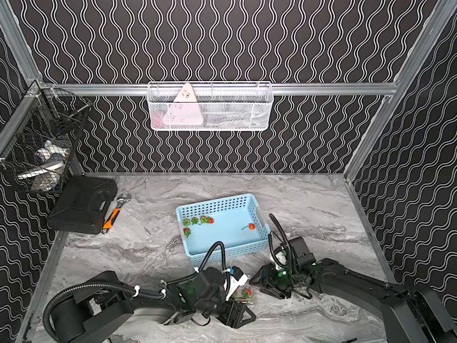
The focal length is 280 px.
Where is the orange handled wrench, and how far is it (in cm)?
(122, 199), 112.5 cm
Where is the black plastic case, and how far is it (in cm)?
(82, 204), 105.1 cm
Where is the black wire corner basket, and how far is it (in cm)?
(44, 132), 102.0 cm
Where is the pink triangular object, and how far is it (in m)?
(185, 110), 0.875 m
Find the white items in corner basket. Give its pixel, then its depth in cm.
(51, 158), 88.2 cm
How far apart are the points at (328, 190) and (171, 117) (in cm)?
71.0
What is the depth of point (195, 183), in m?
1.204
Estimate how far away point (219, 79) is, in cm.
95.7
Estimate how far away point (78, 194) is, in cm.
106.8
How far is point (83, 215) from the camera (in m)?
1.032
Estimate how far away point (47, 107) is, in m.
0.961
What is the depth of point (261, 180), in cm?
121.0
